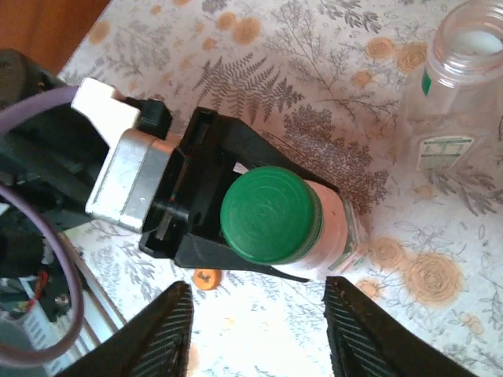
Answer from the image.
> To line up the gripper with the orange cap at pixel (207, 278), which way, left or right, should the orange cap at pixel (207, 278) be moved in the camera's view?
right
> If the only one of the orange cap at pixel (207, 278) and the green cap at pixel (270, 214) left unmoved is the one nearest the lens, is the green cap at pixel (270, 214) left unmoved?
yes
